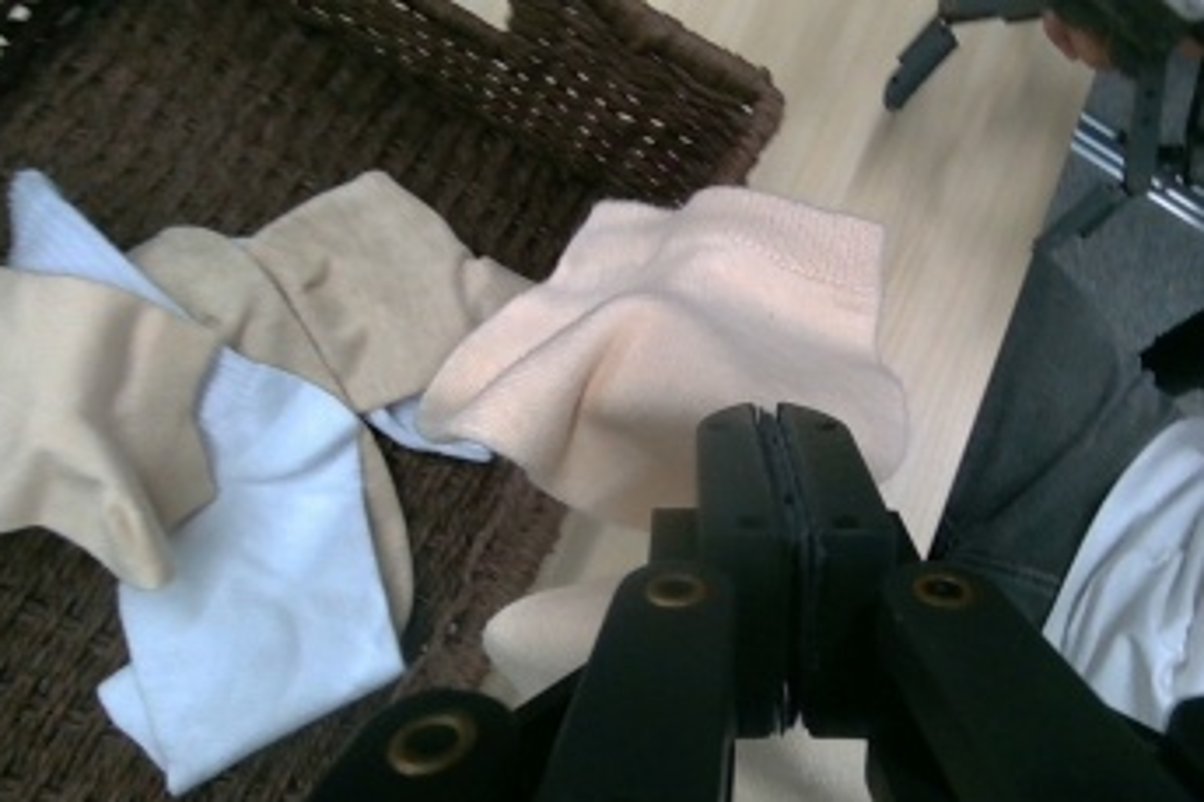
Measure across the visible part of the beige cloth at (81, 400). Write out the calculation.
Real span ≈ 7.8 cm
Edge pixels: (78, 542), (84, 280)
Span in pixels = √((84 − 78)² + (542 − 280)²) = 262 px
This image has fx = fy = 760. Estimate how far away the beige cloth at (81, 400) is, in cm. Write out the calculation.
Depth = focal length × real span / span in pixels = 760 × 7.8 / 262 = 22.6 cm
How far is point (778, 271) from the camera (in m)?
0.16
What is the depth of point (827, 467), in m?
0.09
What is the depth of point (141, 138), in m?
0.29
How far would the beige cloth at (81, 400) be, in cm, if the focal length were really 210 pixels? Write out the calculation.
Depth = focal length × real span / span in pixels = 210 × 7.8 / 262 = 6.3 cm
